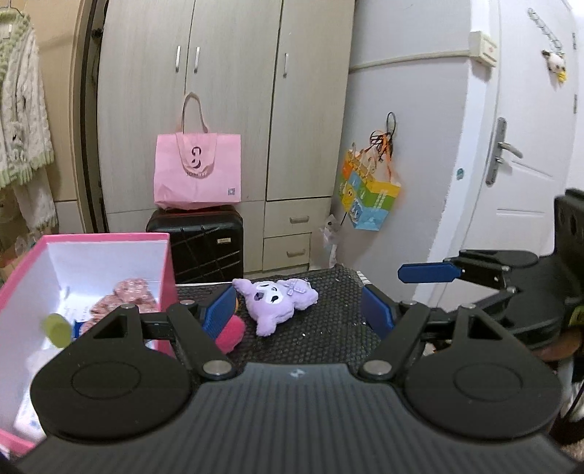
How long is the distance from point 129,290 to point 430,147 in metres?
0.819

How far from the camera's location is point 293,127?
1.094m

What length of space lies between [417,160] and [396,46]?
0.461 metres

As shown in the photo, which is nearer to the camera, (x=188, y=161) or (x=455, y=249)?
(x=455, y=249)

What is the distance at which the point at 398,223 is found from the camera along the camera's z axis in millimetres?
898

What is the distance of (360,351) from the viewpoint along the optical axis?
1.041ft

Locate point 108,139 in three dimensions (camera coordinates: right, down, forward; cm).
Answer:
(-69.5, -32.0, 80.4)

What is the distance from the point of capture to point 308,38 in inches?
36.90

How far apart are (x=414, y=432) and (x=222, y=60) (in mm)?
1094

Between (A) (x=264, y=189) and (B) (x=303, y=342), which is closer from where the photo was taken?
(B) (x=303, y=342)

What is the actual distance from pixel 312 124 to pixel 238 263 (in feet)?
2.152

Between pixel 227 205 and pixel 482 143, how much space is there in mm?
919

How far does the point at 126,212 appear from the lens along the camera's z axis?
94.6cm

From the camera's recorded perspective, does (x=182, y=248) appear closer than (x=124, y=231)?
Yes

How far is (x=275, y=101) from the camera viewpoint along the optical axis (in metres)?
1.014

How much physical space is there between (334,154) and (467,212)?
681 millimetres

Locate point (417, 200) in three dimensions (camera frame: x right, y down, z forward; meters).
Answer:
(0.386, -0.080, 0.802)

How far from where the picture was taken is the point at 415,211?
81.2 cm

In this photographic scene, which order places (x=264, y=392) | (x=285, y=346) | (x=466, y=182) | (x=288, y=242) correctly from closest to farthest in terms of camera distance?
(x=264, y=392) < (x=285, y=346) < (x=466, y=182) < (x=288, y=242)

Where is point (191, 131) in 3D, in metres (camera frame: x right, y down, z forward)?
(-0.387, -0.353, 0.930)

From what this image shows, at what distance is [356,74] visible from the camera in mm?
1091

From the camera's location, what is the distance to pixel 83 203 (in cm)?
96.6

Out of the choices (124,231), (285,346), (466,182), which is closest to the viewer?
(285,346)
